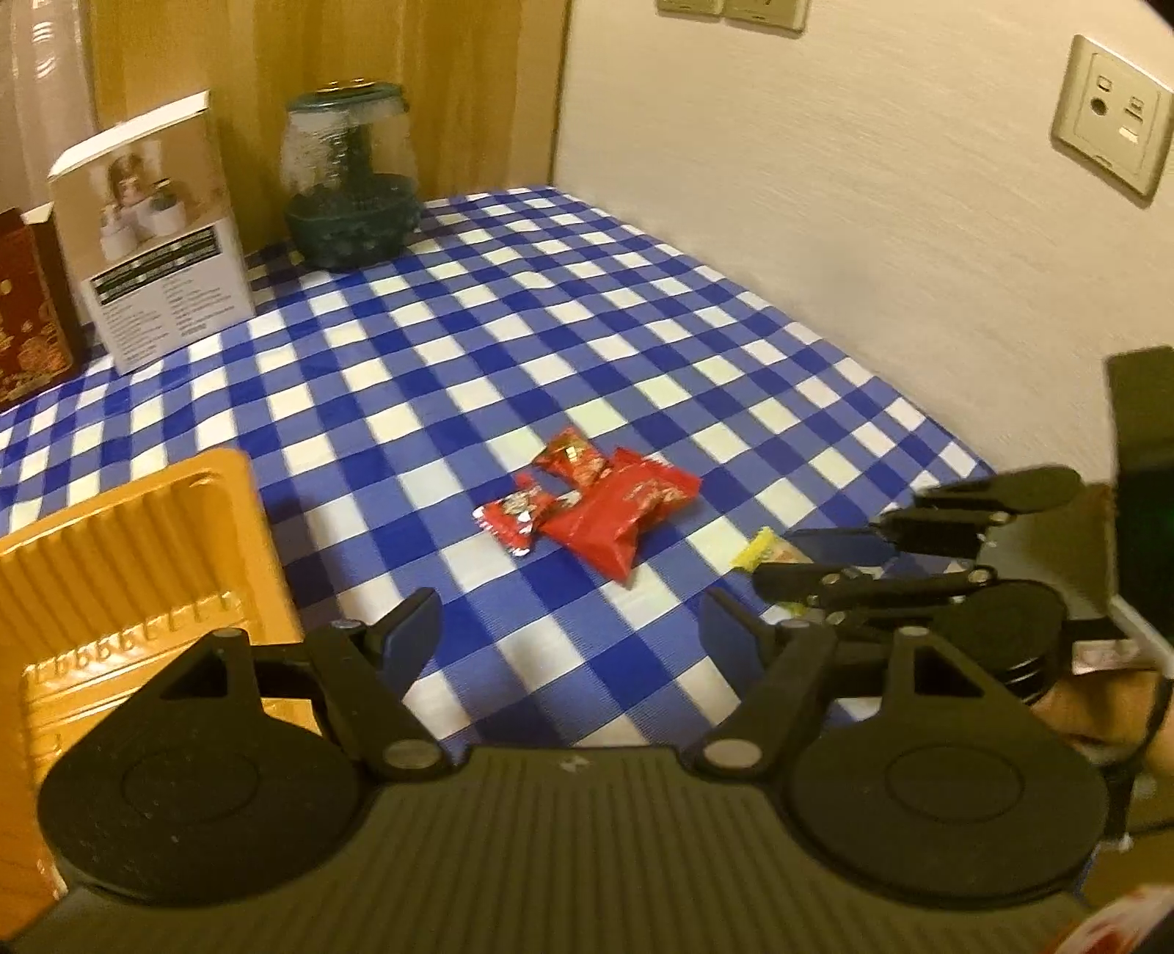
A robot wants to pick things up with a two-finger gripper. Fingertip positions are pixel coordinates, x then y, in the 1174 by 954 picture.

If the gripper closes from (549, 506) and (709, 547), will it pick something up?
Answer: No

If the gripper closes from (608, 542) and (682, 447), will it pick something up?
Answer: No

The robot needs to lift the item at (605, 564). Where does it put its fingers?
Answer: [[510, 467], [657, 553]]

